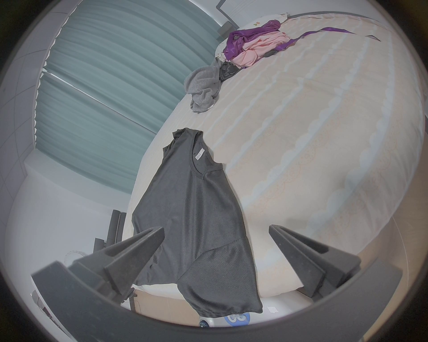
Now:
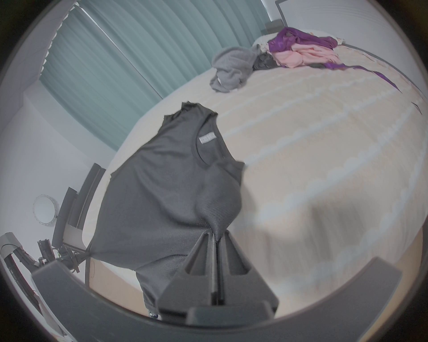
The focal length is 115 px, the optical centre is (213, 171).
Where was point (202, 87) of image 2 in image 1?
[186, 112]
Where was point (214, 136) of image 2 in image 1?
[203, 150]
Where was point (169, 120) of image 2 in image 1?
[168, 150]
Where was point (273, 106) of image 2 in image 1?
[242, 109]
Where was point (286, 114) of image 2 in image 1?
[253, 111]
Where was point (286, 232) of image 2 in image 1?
[276, 201]
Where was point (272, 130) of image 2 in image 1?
[246, 129]
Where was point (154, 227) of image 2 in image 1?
[180, 237]
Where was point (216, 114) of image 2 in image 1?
[201, 132]
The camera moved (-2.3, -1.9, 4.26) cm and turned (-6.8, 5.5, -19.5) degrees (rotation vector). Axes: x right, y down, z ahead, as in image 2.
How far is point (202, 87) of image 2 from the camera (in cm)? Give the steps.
Match in image 1: (186, 112)
Lens distortion: too large to triangulate
Estimated depth ≈ 51.8 cm
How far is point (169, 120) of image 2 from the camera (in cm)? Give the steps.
Match in image 1: (168, 150)
Lens distortion: too large to triangulate
Estimated depth ≈ 38.5 cm
